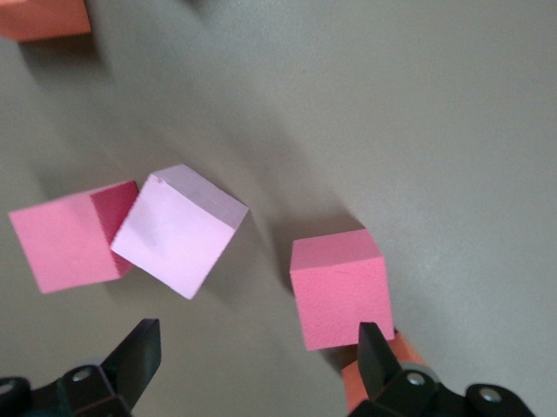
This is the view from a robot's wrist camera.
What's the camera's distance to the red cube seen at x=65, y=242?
It's 22.0 centimetres away.
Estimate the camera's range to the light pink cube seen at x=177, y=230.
About 21.4 centimetres from the camera.
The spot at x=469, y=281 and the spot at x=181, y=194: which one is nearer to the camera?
I'd say the spot at x=181, y=194.
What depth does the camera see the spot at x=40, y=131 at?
Estimated at 26.5 centimetres.
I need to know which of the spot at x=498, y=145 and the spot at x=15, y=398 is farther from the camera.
The spot at x=498, y=145 is deeper.
